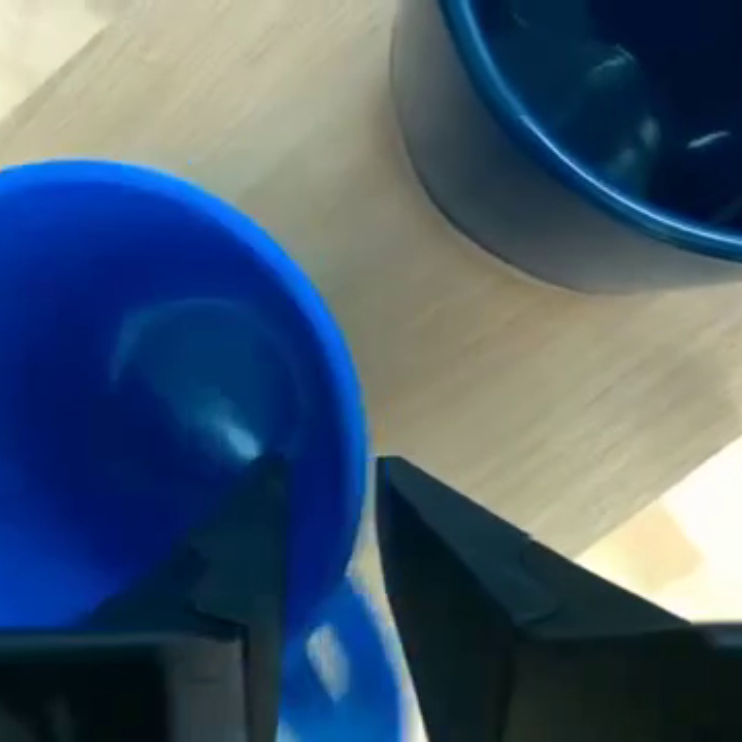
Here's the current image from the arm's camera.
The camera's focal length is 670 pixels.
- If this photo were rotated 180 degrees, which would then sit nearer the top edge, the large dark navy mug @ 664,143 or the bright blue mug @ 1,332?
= the bright blue mug
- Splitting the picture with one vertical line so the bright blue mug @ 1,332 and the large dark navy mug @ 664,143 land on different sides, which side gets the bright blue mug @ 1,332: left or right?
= left
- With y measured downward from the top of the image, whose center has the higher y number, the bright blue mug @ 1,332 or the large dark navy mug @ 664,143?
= the bright blue mug
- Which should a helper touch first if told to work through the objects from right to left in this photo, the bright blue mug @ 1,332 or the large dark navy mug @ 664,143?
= the large dark navy mug
